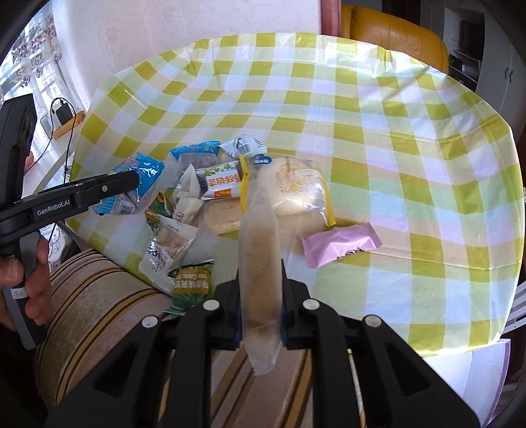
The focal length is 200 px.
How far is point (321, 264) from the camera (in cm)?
18.1
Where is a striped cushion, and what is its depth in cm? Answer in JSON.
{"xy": [99, 296], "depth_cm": 15.0}
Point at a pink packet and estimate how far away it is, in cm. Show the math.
Pixel: (339, 247)
Opposite edges: (335, 226), (345, 256)
Apparent size = √((345 - 335)² + (256 - 226)²) = 32 px
Actual size ≈ 3.1 cm
Distance from the camera = focal length · actual size / apparent size = 200 · 3.1 / 32 = 19.4 cm
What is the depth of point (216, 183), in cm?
22.5
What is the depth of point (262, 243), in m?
0.087
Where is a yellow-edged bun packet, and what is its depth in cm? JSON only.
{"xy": [296, 191], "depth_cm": 19.4}
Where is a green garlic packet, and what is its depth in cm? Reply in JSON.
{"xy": [192, 286], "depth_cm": 17.6}
